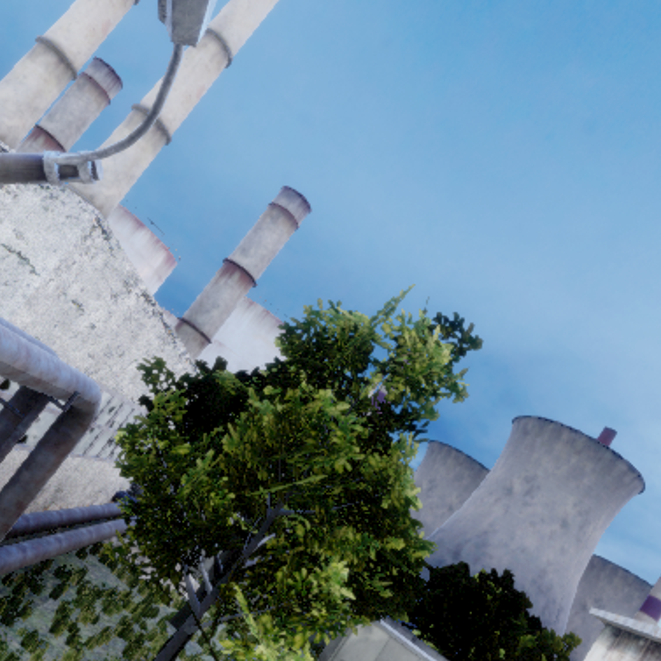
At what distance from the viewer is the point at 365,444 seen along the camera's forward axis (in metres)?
10.3

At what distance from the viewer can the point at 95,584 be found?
595 inches

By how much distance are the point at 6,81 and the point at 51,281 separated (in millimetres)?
28455

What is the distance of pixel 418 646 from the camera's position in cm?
2912

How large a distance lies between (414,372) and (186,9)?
22.1 feet

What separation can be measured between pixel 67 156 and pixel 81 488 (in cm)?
1803

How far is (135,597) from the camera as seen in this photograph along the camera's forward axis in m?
17.5

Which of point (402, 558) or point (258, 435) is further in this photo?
point (402, 558)

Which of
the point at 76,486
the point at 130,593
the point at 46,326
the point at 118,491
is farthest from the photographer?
the point at 118,491

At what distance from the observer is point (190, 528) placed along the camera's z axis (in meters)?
7.98

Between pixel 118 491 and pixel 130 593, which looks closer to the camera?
pixel 130 593

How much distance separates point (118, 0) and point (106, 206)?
41.8ft

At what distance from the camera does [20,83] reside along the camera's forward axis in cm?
3240

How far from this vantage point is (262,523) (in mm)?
10155

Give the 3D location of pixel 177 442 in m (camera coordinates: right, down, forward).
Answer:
(-2.49, 1.85, 8.74)

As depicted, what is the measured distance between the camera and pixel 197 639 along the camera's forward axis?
17.7 meters

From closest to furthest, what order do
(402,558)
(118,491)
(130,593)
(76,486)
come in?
(402,558) → (130,593) → (76,486) → (118,491)

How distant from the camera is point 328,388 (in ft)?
32.4

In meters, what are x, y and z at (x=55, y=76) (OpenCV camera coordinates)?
(-16.03, -14.38, 33.48)

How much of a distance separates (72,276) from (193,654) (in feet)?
40.8

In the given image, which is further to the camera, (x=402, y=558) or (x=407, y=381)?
(x=402, y=558)

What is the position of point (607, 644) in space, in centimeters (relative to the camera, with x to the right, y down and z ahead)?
(1271, 1458, 2525)

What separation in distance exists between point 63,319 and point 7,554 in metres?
5.16
